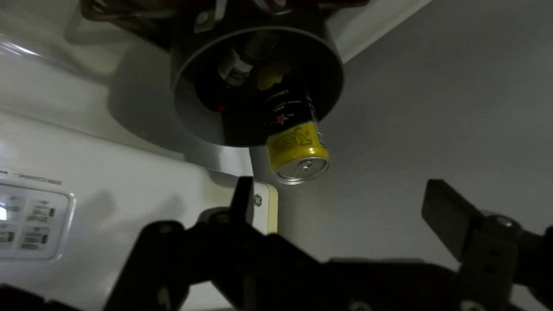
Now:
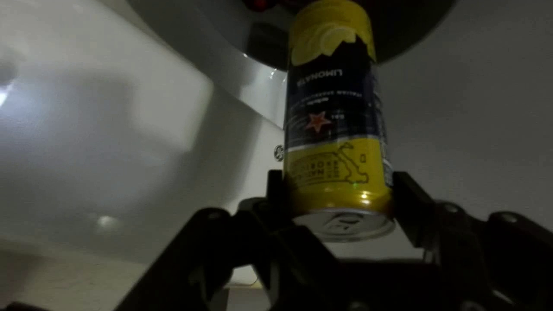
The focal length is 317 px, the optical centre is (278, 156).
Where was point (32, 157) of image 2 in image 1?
[101, 262]
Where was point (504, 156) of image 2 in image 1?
[405, 164]
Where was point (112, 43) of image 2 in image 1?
[129, 169]
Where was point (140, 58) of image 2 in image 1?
[149, 172]
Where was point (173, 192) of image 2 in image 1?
hidden
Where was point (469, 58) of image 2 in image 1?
[367, 101]
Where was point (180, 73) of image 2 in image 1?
[176, 172]
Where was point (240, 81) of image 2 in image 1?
[212, 154]
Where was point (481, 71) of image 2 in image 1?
[376, 109]
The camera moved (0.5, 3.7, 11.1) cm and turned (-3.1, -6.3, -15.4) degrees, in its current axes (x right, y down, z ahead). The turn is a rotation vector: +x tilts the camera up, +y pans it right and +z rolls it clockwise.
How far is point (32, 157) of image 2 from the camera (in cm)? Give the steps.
Match in image 1: (101, 262)
Lens distortion: small
With the camera's turn undone = (101, 262) rotated by (3.1, 6.3, 15.4) degrees = (128, 196)
Parallax in x = 128 - 32 = 96 px
Pixels from centre = 128 - 278 = -150 px
Depth = (focal length × move right - pixels from centre × move ahead) / parallax = (317 × 0.5 - (-150) × 11.1) / 96 = (158.5 - (-1665)) / 96 = 1823.5 / 96 = 19.0 cm
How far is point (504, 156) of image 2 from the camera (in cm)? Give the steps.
Match in image 1: (405, 164)
Lens distortion: small
With the camera's turn undone = (405, 164) rotated by (3.1, 6.3, 15.4) degrees = (442, 187)
Parallax in x = 442 - 504 = -62 px
Pixels from centre = 442 - 278 = 164 px
Depth = (focal length × move right - pixels from centre × move ahead) / parallax = (317 × 0.5 - 164 × 11.1) / (-62) = (158.5 - 1820.4) / (-62) = -1661.9 / (-62) = 26.8 cm
